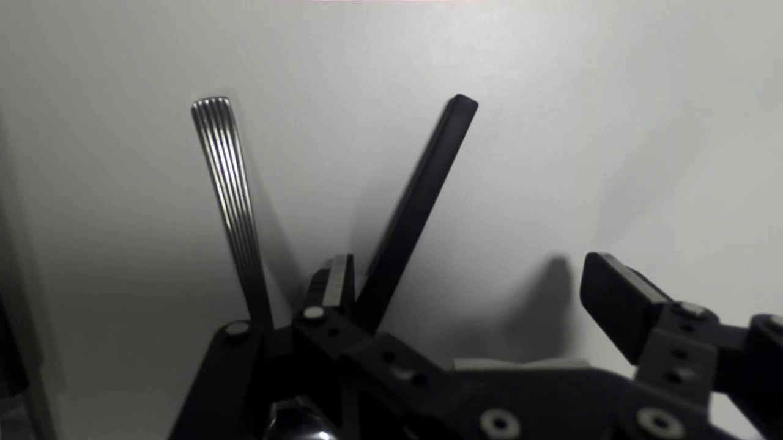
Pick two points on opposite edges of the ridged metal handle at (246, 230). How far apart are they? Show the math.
Actual span ≈ 8.6 cm
Opposite edges: (208, 97), (271, 318)
Span in pixels = √((271 - 208)² + (318 - 97)²) = 230 px
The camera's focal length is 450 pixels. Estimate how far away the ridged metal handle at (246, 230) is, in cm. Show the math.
Distance from the camera = focal length · actual span / span in pixels = 450 · 8.6 / 230 = 16.8 cm
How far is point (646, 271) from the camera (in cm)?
18.7
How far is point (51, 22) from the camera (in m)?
0.153
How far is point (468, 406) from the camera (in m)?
0.075
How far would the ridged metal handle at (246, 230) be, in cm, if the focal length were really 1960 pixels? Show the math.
Distance from the camera = focal length · actual span / span in pixels = 1960 · 8.6 / 230 = 73.3 cm
